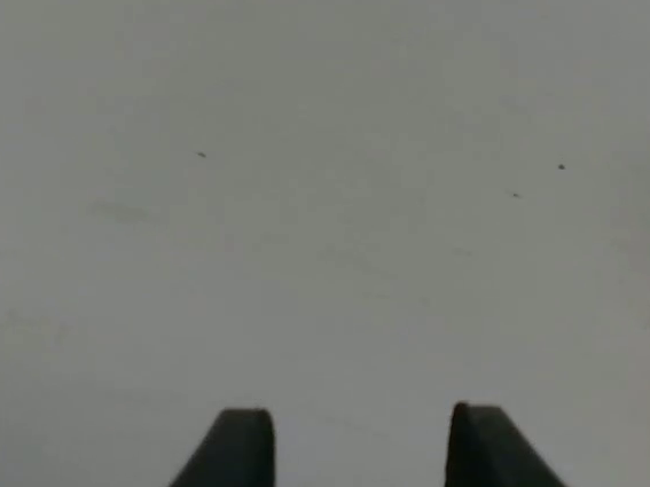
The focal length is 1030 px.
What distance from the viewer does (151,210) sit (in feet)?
1.041

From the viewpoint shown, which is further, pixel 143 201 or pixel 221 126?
pixel 221 126

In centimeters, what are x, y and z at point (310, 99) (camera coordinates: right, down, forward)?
(-0.6, -5.7, 40.2)

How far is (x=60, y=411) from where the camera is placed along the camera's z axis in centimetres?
25.2

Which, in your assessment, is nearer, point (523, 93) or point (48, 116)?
point (48, 116)

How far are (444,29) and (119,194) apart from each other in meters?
0.235

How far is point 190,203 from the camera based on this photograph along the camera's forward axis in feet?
1.076

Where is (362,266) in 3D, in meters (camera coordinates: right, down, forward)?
(0.013, 0.008, 0.345)

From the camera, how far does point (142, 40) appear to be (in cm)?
37.9

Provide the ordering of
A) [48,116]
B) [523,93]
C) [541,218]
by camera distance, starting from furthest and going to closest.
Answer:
[523,93] → [541,218] → [48,116]

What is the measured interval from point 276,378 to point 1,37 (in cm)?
15.1

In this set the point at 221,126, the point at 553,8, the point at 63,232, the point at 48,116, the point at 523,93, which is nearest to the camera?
the point at 63,232

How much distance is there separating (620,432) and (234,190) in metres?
0.152

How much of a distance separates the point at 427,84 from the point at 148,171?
166 mm

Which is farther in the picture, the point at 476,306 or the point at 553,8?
the point at 553,8

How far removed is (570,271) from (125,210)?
0.180 meters

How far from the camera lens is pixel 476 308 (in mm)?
358

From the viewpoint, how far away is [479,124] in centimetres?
44.9

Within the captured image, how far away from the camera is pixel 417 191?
15.37 inches

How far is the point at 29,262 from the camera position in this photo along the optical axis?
281mm

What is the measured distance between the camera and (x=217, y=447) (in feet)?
0.342

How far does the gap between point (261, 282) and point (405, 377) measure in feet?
0.173

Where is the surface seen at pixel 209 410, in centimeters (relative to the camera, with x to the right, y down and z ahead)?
(-3.0, 4.4, 27.4)
